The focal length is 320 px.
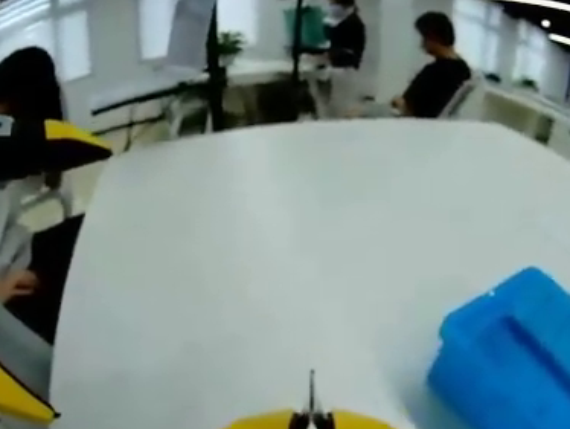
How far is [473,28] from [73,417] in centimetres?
586.2

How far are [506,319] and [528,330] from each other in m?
0.022

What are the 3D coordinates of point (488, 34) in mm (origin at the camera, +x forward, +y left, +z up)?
(3985, -3255, 3145)

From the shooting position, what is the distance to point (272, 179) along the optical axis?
0.453 metres

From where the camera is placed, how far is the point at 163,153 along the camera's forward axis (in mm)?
574

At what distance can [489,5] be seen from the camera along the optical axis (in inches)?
146.49

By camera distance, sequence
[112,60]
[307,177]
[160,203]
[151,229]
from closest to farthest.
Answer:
1. [151,229]
2. [160,203]
3. [307,177]
4. [112,60]

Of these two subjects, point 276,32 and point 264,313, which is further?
point 276,32

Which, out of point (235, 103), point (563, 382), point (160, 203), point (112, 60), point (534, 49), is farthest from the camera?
point (534, 49)

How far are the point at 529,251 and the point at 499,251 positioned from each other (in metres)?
0.051

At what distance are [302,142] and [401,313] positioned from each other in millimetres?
422

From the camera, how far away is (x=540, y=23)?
12.113 feet

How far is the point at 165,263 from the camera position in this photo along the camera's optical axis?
0.298 metres

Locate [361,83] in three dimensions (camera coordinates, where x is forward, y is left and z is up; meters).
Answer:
(4.137, -1.026, 1.842)

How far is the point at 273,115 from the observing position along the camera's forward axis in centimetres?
256.1

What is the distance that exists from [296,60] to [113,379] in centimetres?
176.8

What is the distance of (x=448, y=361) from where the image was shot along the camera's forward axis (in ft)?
0.523

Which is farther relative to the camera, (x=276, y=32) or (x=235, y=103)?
(x=276, y=32)

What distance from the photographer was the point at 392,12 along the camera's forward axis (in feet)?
10.619

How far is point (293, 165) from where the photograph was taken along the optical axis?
1.637 feet

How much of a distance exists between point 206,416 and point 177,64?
2.700 feet

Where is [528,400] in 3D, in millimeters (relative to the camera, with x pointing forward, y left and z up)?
(150, -170, -126)
